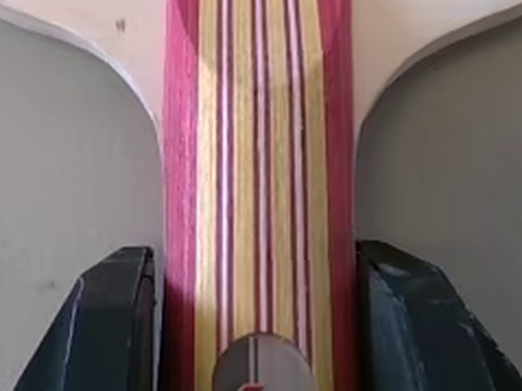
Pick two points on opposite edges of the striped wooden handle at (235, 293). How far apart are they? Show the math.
True size ≈ 2.2 cm
Endpoints: (167, 296), (352, 290)
Size in pixels = √((352 - 167)² + (296 - 290)²) = 185 px
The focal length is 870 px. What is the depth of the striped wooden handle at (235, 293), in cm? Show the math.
Distance = focal length · true size / size in pixels = 870 · 2.2 / 185 = 10.3 cm
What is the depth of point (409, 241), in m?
0.13
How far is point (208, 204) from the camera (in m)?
0.10
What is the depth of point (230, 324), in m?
0.10
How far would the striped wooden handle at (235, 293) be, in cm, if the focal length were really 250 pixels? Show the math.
Distance = focal length · true size / size in pixels = 250 · 2.2 / 185 = 3.0 cm
